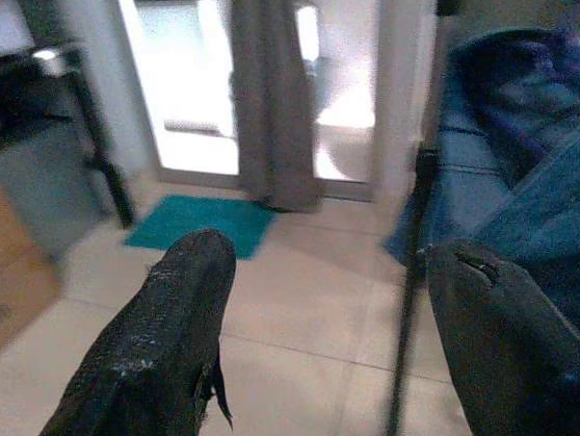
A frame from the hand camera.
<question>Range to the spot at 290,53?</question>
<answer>120.3 centimetres.</answer>
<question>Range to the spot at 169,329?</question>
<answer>6.5 centimetres.</answer>
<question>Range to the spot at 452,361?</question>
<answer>8.8 centimetres.</answer>
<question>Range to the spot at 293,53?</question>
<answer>120.9 centimetres.</answer>
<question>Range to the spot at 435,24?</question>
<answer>39.8 centimetres.</answer>
